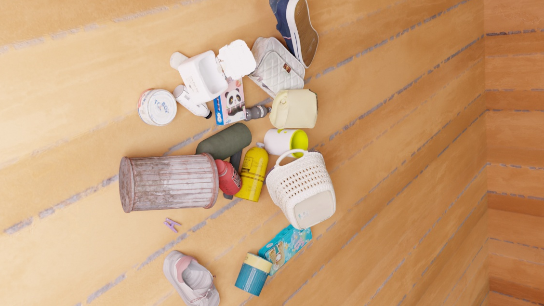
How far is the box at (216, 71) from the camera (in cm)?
107.4
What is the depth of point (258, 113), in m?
1.238
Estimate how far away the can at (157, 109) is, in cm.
102.2
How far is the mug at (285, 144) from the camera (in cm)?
130.5
